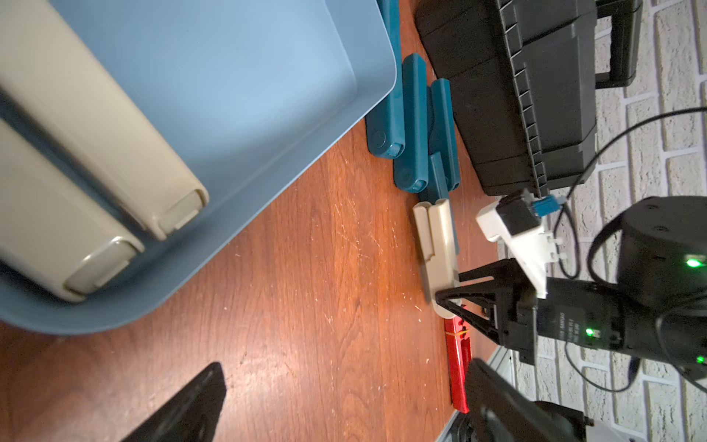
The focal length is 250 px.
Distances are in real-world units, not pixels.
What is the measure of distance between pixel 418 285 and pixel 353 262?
128 mm

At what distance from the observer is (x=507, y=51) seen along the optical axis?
1.031ft

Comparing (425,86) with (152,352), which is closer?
(152,352)

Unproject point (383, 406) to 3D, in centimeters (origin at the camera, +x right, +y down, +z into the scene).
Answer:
(3.6, 17.8, 25.7)

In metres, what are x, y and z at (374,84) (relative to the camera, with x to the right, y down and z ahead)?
(0.023, -0.122, 0.232)

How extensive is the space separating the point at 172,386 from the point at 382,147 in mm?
225

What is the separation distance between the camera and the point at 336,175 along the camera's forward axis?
0.729 ft

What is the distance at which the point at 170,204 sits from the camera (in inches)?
4.04

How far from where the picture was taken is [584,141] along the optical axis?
0.394m

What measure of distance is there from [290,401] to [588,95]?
0.509 m

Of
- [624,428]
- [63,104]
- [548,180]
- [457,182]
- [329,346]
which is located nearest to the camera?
[63,104]

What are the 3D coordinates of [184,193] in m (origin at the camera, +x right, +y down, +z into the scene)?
(-0.071, -0.012, 0.106)

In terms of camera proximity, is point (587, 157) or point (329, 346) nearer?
point (329, 346)

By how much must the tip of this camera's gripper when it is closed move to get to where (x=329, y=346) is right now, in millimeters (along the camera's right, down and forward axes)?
(-17, 45, 111)

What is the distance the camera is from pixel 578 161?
420mm

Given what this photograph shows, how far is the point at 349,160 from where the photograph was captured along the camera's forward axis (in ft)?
0.771

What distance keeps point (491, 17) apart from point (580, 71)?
137mm

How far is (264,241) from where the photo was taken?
170 mm

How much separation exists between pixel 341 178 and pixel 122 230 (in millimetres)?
161

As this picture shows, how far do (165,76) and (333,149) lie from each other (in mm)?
125

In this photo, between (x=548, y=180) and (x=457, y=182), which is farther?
(x=548, y=180)

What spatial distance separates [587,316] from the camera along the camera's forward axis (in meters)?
0.234

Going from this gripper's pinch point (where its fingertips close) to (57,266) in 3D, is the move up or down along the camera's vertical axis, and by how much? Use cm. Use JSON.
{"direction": "up", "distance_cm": 3.8}

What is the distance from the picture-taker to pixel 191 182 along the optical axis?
0.355 ft

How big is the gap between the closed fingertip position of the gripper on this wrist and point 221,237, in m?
0.076

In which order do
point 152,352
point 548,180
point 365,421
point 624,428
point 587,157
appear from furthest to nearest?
1. point 624,428
2. point 548,180
3. point 587,157
4. point 365,421
5. point 152,352

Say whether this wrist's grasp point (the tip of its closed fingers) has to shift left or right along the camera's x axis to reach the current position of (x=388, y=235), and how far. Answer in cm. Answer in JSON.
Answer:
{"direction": "right", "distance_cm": 4.4}
